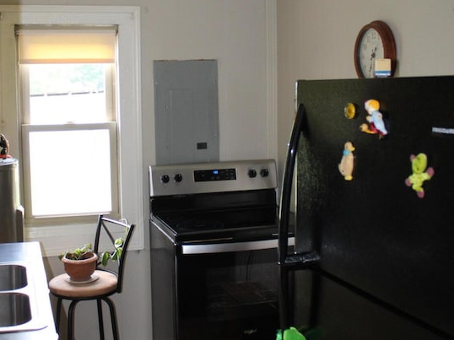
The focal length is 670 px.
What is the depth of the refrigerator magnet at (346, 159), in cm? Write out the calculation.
Edge pixels: (349, 141), (344, 180)
Actual size ≈ 10.5 cm
Apparent size = √((349 - 344)² + (180 - 141)²) = 39 px
Distance from the camera = focal length · actual size / apparent size = 670 · 10.5 / 39 = 180.4 cm
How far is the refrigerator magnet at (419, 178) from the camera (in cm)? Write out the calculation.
Edge pixels: (425, 154), (416, 195)
Actual size ≈ 9.7 cm
Apparent size = √((425 - 416)² + (195 - 154)²) = 42 px
Distance from the camera = focal length · actual size / apparent size = 670 · 9.7 / 42 = 154.7 cm
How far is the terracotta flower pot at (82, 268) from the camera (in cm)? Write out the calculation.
Edge pixels: (61, 260), (97, 260)
Actual size ≈ 18.1 cm
Apparent size = 97 - 61 = 36 px
Distance from the camera = focal length · actual size / apparent size = 670 · 18.1 / 36 = 336.9 cm
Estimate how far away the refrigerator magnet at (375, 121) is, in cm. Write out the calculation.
Edge pixels: (373, 99), (374, 135)
Actual size ≈ 9.1 cm
Apparent size = √((374 - 373)² + (135 - 99)²) = 36 px
Distance from the camera = focal length · actual size / apparent size = 670 · 9.1 / 36 = 169.4 cm
